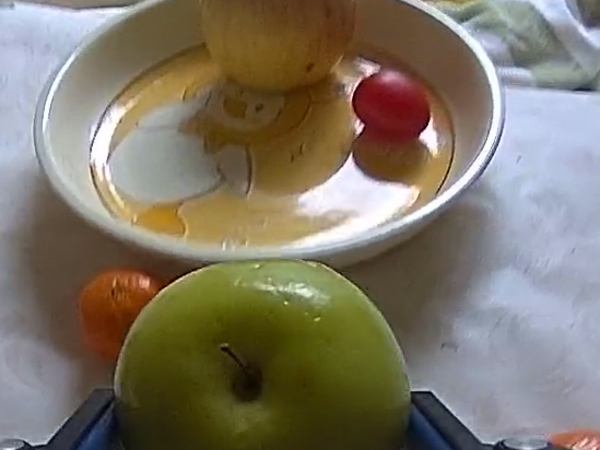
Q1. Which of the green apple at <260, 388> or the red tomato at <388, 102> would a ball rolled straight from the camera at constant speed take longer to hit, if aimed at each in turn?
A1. The red tomato

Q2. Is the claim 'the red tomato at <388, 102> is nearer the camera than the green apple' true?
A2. No

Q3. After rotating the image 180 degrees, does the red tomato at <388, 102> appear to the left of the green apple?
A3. Yes

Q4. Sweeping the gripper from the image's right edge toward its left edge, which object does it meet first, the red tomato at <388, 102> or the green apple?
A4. The red tomato

